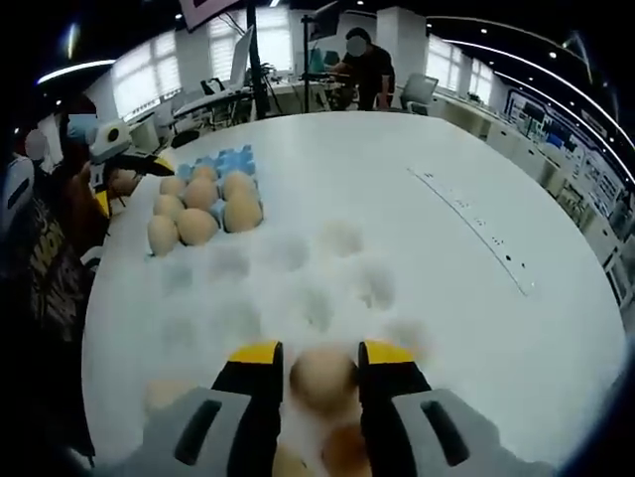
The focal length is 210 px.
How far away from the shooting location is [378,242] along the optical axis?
219 mm

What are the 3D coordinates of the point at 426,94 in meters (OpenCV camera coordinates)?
(1.059, -1.510, 1.506)

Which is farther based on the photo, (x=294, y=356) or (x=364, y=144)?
(x=364, y=144)

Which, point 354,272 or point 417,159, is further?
point 417,159

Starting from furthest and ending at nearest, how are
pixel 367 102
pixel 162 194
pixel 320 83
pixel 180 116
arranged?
pixel 367 102 > pixel 320 83 > pixel 180 116 > pixel 162 194

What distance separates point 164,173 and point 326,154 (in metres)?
0.305

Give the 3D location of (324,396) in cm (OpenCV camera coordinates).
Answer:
(0.2, 8.7, 9.8)

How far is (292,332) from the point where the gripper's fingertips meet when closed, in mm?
32

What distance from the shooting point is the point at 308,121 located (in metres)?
0.536

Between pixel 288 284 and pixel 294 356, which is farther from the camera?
pixel 288 284

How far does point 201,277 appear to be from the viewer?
157 mm

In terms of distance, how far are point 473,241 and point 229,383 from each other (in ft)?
0.949

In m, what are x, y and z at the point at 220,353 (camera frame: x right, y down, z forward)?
(-0.068, 0.073, 0.117)

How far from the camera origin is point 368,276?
181 millimetres

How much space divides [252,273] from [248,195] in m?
0.086

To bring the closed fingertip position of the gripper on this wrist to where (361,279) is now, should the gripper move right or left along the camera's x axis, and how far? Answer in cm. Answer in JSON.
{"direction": "right", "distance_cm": 2.3}

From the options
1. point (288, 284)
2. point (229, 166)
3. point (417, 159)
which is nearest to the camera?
point (288, 284)

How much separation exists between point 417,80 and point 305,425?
2.560m

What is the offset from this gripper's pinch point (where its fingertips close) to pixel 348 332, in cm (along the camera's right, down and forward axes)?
(0.9, 0.7, 1.3)

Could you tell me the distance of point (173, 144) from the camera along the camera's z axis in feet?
1.578

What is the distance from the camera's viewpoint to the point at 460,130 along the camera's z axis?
64.9 cm

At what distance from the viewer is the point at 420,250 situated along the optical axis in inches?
8.35

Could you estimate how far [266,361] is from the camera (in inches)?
3.13

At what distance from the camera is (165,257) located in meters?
0.170

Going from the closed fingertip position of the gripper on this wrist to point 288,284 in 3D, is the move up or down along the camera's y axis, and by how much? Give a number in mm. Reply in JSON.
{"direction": "up", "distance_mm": 25}

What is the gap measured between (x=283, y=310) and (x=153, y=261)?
0.496 ft

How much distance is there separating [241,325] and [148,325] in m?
0.092
